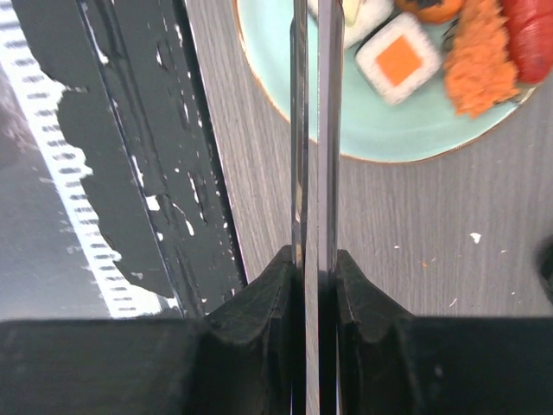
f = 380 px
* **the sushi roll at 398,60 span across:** 0.040 m
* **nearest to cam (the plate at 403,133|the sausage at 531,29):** the sausage
